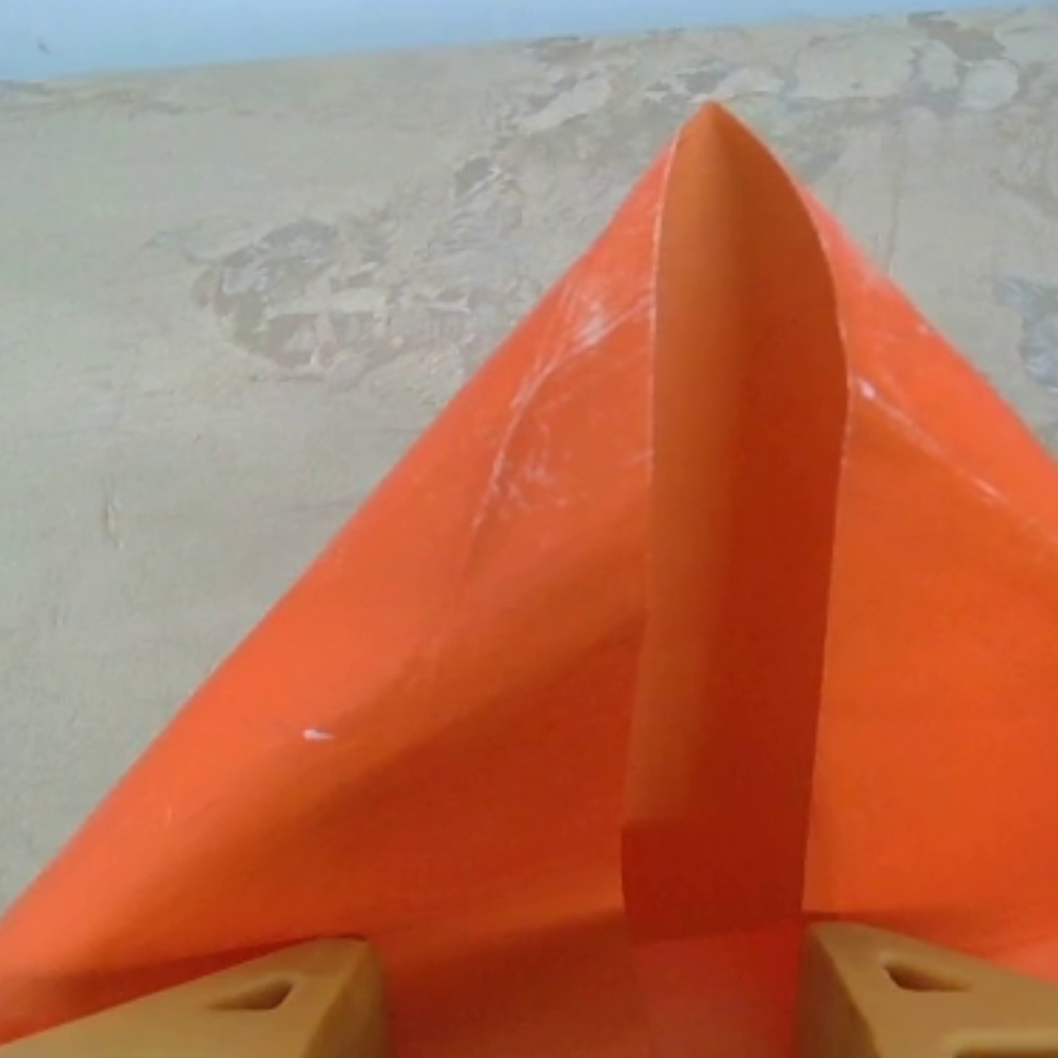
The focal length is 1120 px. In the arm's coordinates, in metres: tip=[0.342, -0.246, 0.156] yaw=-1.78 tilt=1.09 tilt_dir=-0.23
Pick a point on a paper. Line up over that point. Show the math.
Paper: at (1013, 725)
Going straight down, the gripper lands at: (582, 980)
Error right in the picture ~ 0.034 m
Error up in the picture ~ 0.014 m
Picture right, in the arm's axes = (cos(yaw), sin(yaw)) = (cos(-1.78), sin(-1.78)) = (-0.208, -0.978)
Picture up, in the arm's axes = (-sin(yaw), cos(yaw)) = (0.978, -0.208)
Move = error right * picture right + error up * picture up = 0.034 * (-0.208, -0.978) + 0.014 * (0.978, -0.208) = (0.007, -0.036) m
Target = tip + move = (0.342, -0.246) + (0.007, -0.036) = (0.349, -0.282) m
Length of the move = sqrt(0.007**2 + (-0.036)**2) = 0.037 m
Lined up to begin with (within 0.02 m)? 0.037 >= 0.02, so no
